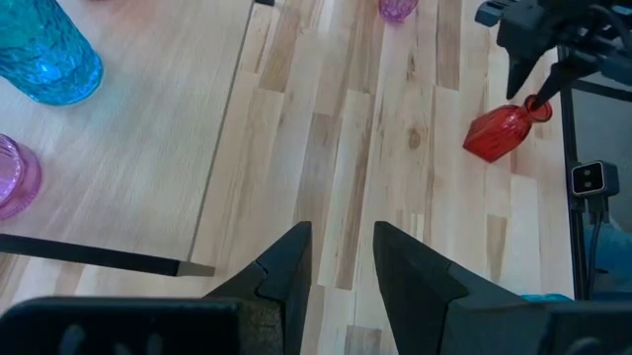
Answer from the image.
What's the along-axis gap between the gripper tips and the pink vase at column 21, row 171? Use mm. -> 116 mm
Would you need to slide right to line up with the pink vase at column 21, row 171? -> no
